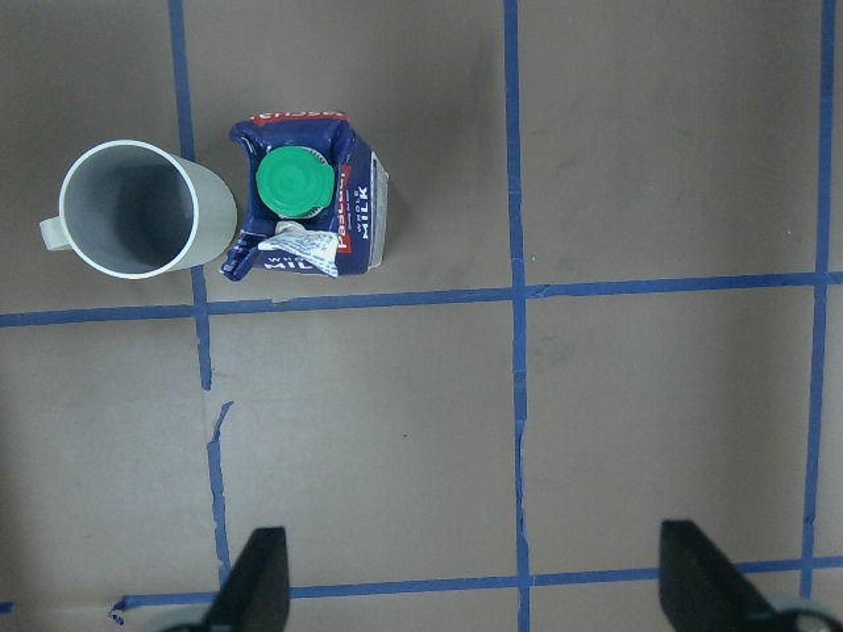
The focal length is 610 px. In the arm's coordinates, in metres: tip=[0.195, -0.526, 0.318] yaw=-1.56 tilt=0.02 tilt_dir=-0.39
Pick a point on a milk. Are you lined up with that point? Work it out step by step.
Milk: at (306, 198)
Going straight down, the gripper lands at: (438, 360)
Offset right in the image ≈ -0.062 m
Offset up in the image ≈ 0.104 m
Image right, in the arm's axes = (cos(yaw), sin(yaw)) = (cos(-1.56), sin(-1.56)) = (0.011, -1.000)
Image up, in the arm's axes = (-sin(yaw), cos(yaw)) = (1.000, 0.011)
Move = offset right × image right + offset up × image up = -0.062 × (0.011, -1.000) + 0.104 × (1.000, 0.011) = (0.103, 0.063) m
New position = tip + move = (0.195, -0.526) + (0.103, 0.063) = (0.298, -0.463) m
Length of the move = √(0.103² + 0.063²) = 0.121 m
Lined up (within 0.02 m)? 0.121 ≥ 0.02, so no
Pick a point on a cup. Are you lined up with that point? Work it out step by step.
Cup: at (131, 212)
Going straight down, the gripper lands at: (438, 360)
Offset right in the image ≈ -0.223 m
Offset up in the image ≈ 0.117 m
Image right, in the arm's axes = (cos(yaw), sin(yaw)) = (cos(-1.56), sin(-1.56)) = (0.011, -1.000)
Image up, in the arm's axes = (-sin(yaw), cos(yaw)) = (1.000, 0.011)
Move = offset right × image right + offset up × image up = -0.223 × (0.011, -1.000) + 0.117 × (1.000, 0.011) = (0.115, 0.224) m
New position = tip + move = (0.195, -0.526) + (0.115, 0.224) = (0.310, -0.302) m
Length of the move = √(0.115² + 0.224²) = 0.252 m
Lined up (within 0.02 m)? 0.252 ≥ 0.02, so no
